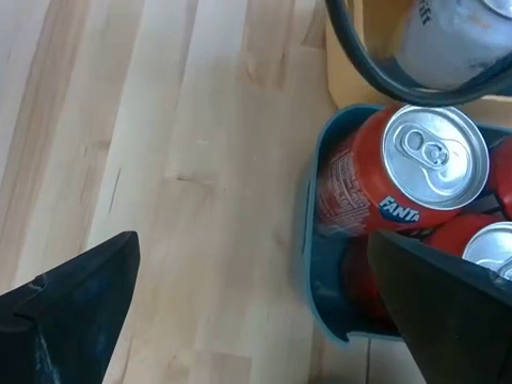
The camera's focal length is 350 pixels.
In which direction, left or right, would the soda can at (403, 174) travel across the frame if it were taken away from the middle?
[a] left
[b] right
Answer:
[b] right
Is less or more of the soda can at (403, 174) found on the photo's left half than on its right half?
[a] more
[b] less
Answer:
[b] less
Would telling the robot to swing its gripper leftward in the camera frame send it away from it or toward it, with respect to the silver can at (462, 33)?
[a] toward it
[b] away from it
Answer:
[b] away from it
